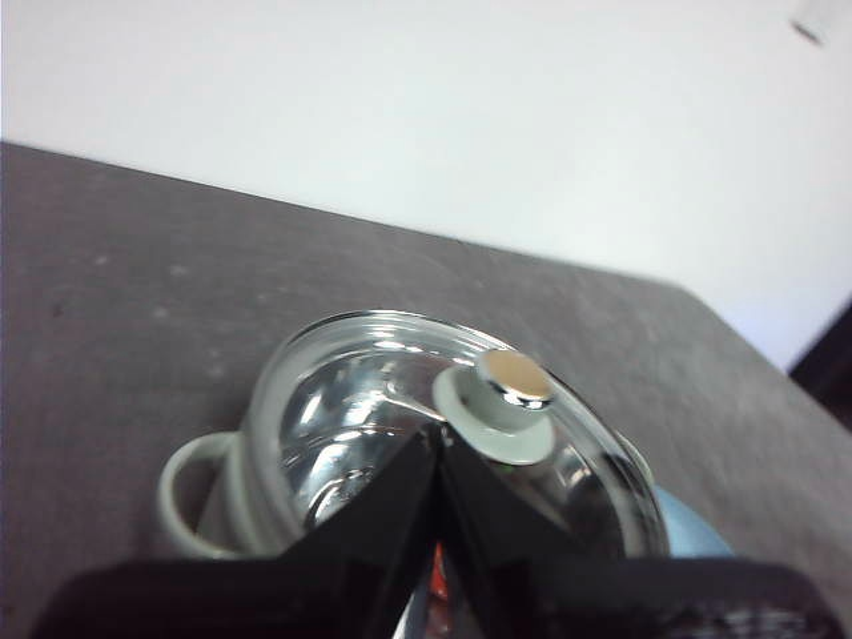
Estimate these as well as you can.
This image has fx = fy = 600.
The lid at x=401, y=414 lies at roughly 0.41 m from the camera.
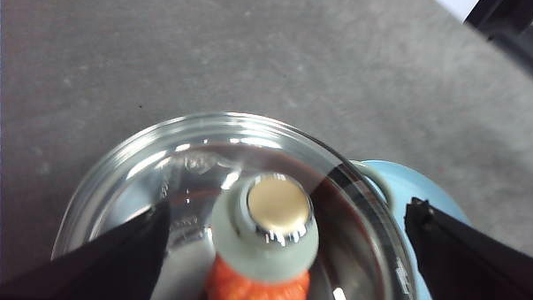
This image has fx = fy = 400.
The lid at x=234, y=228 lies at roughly 0.25 m from the camera.
